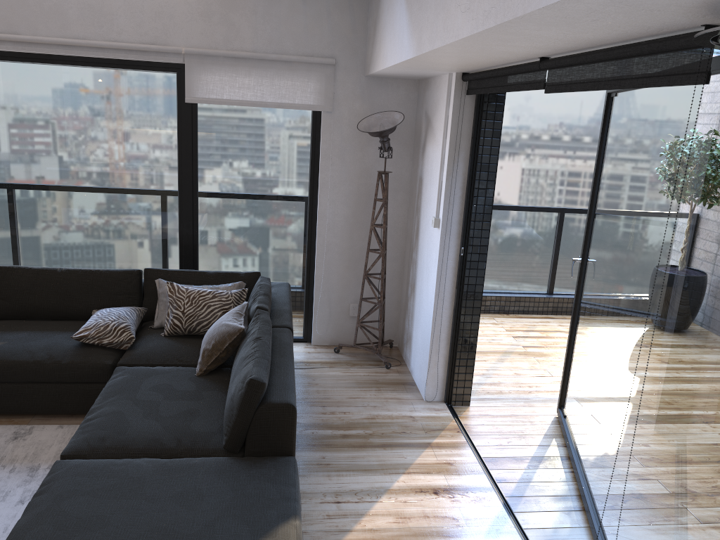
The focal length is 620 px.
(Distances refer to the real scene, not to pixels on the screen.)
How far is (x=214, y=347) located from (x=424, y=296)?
1470 mm

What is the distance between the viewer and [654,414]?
225 centimetres

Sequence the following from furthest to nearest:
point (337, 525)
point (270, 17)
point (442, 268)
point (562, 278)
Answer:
point (562, 278), point (270, 17), point (442, 268), point (337, 525)

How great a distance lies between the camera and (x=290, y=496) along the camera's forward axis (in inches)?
94.8

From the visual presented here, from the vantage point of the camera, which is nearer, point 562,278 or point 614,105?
point 614,105

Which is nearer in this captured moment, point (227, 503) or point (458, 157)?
point (227, 503)

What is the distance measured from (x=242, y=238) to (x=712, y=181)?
3.42 m

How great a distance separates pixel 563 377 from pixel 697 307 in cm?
209

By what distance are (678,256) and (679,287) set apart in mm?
112

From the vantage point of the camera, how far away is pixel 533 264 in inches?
243

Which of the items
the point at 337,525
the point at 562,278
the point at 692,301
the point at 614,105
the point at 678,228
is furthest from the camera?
the point at 562,278

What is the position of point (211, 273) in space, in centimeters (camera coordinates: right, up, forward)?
(-101, 4, 424)

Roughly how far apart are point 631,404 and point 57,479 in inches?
90.5

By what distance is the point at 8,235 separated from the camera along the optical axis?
4.52 metres

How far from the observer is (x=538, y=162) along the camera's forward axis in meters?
39.9

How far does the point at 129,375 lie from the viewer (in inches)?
131

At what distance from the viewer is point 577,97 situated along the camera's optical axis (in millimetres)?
38339

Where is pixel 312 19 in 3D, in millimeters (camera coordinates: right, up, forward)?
(-328, 1798, 4308)

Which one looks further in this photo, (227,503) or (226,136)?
(226,136)

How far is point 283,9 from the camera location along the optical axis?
14.0ft

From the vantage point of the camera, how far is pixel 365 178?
4.64 m

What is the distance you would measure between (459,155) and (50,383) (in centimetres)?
268

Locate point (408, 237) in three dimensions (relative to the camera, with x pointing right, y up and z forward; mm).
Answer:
(369, 319, 4702)
